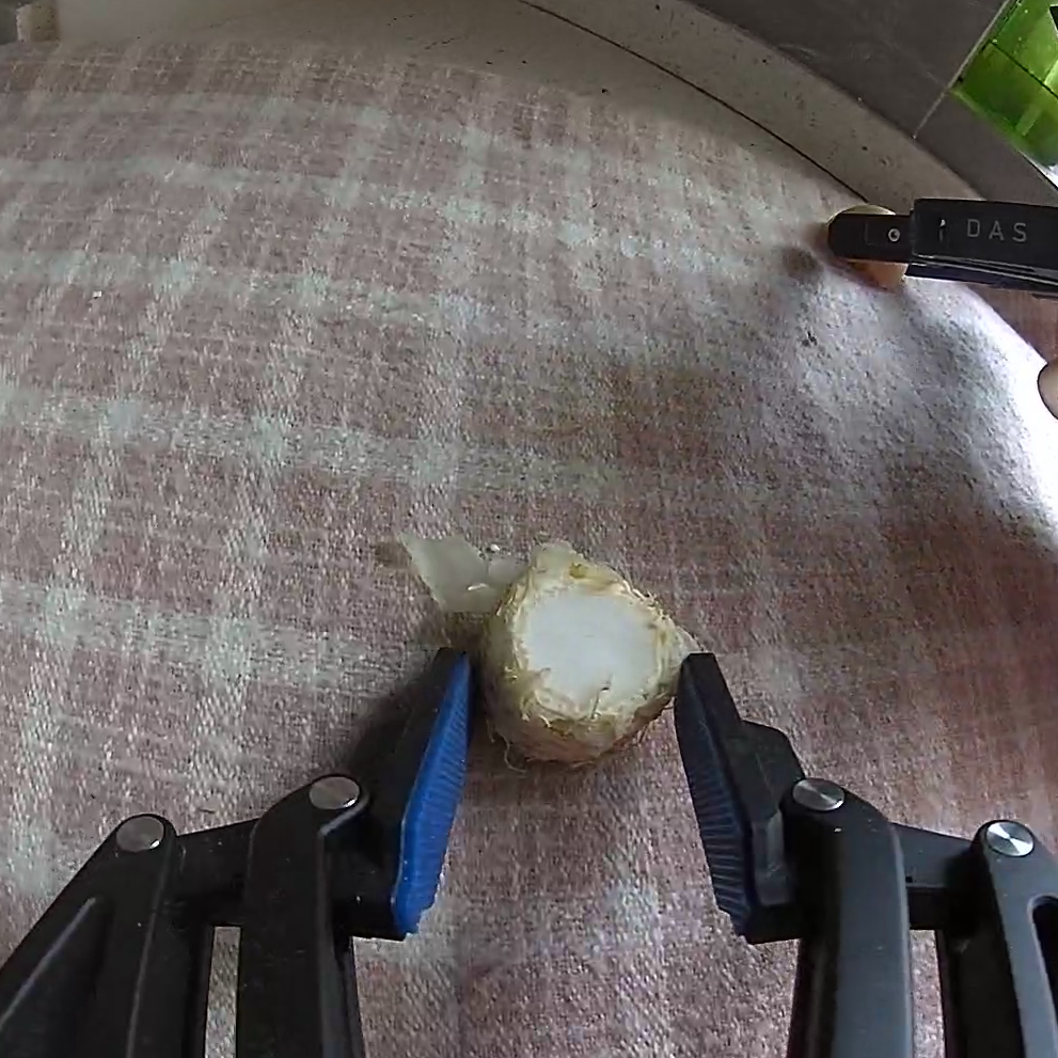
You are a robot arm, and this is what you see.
Q1. Between the stump at (x=577, y=668) and the cloth at (x=142, y=364), which is at greater depth? Use a full sentence.
A1. Of the pair the stump at (x=577, y=668) and the cloth at (x=142, y=364), the one farther out is the cloth.

Q2. 1 cm wide hole, the stump at (x=577, y=668) pass or not
A2. No

